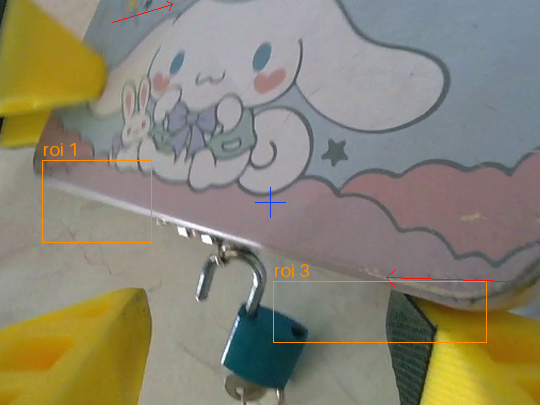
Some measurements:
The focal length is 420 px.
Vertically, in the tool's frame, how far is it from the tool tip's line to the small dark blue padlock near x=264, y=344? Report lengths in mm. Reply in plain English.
Target offset 44 mm down.
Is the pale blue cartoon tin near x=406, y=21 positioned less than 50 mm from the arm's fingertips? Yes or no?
No
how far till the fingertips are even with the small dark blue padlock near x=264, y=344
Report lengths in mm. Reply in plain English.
Close to 26 mm.
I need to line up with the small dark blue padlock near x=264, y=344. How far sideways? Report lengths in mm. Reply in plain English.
Close to 1 mm left.
